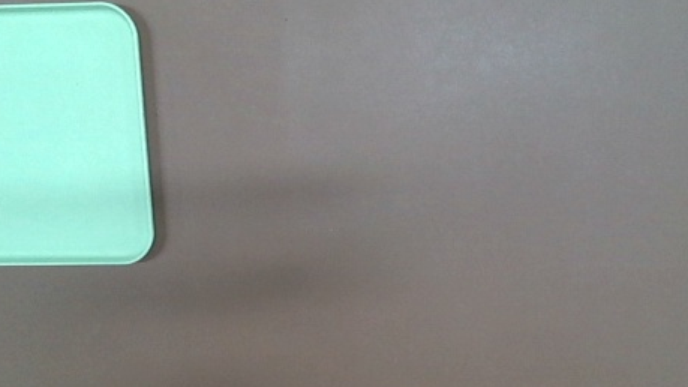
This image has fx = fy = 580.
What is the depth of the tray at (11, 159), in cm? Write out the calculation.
True size ≈ 26.8 cm
Edge pixels: (9, 7), (13, 265)
Apparent size = √((13 − 9)² + (265 − 7)²) = 258 px
Depth = focal length × true size ÷ apparent size = 580 × 26.8 ÷ 258 = 60.2 cm
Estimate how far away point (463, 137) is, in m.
0.584
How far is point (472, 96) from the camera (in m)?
0.575
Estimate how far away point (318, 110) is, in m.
0.584
